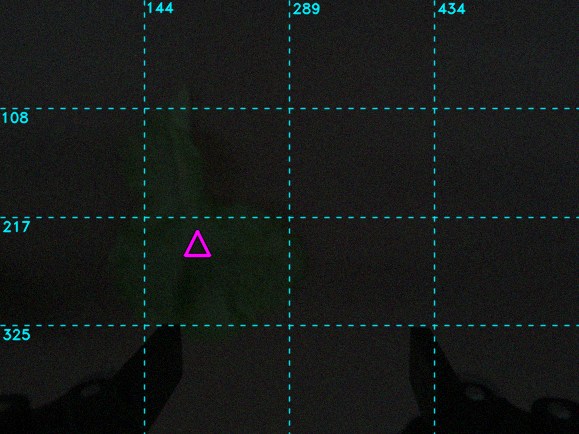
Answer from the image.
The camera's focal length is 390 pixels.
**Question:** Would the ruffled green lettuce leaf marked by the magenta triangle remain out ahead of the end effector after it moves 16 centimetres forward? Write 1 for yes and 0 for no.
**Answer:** 0

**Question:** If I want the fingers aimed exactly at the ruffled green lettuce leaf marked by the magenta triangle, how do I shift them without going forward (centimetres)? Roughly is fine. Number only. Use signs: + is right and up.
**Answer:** [-7, 2]

